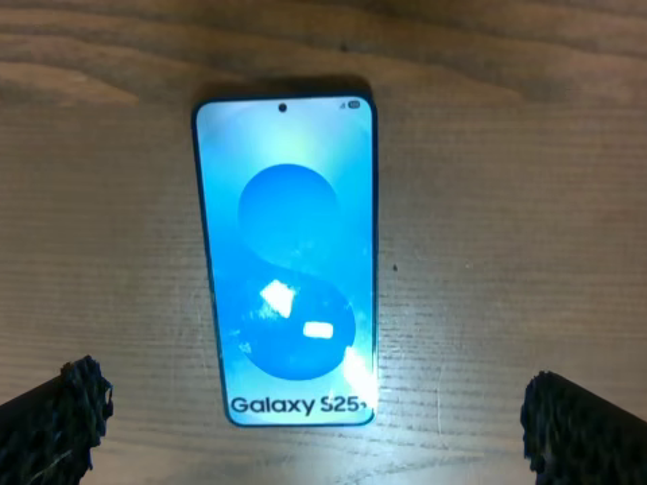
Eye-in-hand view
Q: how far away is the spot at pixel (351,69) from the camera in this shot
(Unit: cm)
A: It's roughly 17.9 cm from the lens.
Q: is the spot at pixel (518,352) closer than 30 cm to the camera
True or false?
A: true
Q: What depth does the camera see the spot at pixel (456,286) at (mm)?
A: I'd estimate 207 mm.
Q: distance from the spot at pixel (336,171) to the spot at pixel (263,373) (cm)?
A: I'd say 10.2 cm.
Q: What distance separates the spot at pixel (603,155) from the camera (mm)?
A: About 190 mm.
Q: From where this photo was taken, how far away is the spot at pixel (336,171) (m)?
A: 0.182 m.
